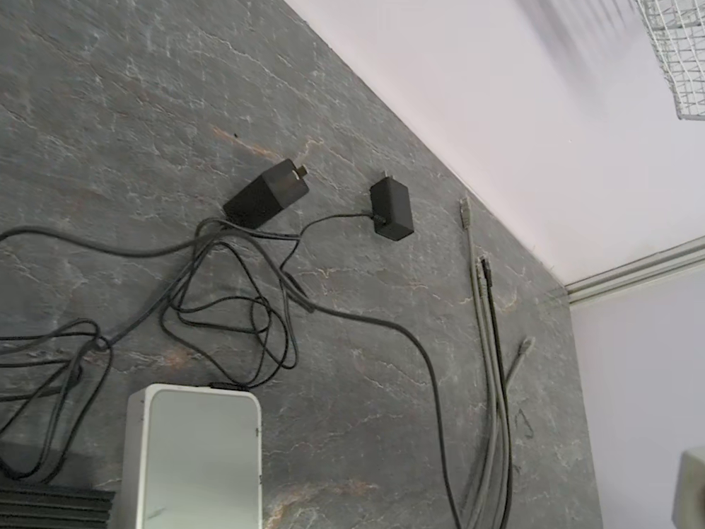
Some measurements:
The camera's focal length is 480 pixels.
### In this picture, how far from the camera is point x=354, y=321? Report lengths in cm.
42

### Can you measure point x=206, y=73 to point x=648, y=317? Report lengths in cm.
80

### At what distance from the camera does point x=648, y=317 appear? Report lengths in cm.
82

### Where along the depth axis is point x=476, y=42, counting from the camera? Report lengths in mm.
552

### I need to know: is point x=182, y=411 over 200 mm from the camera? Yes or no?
Yes

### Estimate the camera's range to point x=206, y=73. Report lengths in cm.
39

